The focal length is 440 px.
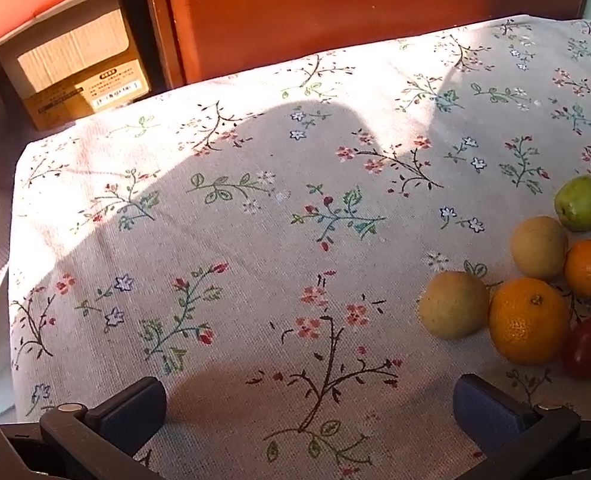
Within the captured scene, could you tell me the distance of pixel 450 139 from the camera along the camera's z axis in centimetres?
24.5

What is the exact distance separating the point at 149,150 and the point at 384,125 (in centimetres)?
13.9

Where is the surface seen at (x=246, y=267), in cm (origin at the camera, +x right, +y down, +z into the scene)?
(-2.1, 1.2, 19.3)

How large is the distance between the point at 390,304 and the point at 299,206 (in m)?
0.07

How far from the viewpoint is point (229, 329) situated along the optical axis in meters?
0.17

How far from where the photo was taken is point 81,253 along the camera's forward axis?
0.20 metres

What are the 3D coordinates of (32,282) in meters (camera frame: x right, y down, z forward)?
(-0.128, 0.018, 0.189)

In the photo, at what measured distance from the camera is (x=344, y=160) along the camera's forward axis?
0.776ft

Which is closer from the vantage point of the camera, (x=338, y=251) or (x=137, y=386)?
(x=137, y=386)

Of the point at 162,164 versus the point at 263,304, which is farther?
the point at 162,164

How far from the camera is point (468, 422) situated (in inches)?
4.74

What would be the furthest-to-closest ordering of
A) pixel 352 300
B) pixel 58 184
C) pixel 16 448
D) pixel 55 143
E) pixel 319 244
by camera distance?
pixel 55 143
pixel 58 184
pixel 319 244
pixel 352 300
pixel 16 448

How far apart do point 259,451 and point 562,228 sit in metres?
0.16

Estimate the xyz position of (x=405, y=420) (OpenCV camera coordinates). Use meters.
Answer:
(0.039, 0.064, 0.145)

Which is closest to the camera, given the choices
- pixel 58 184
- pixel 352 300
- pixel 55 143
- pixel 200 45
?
pixel 352 300

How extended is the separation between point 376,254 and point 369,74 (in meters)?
0.16

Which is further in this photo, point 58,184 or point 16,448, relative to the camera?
point 58,184

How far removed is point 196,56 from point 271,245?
17.6 cm

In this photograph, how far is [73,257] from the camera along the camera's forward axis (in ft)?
0.65

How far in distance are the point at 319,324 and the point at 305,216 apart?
0.06 m

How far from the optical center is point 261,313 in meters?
0.18

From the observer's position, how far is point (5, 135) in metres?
0.38

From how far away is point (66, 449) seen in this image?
0.07 metres
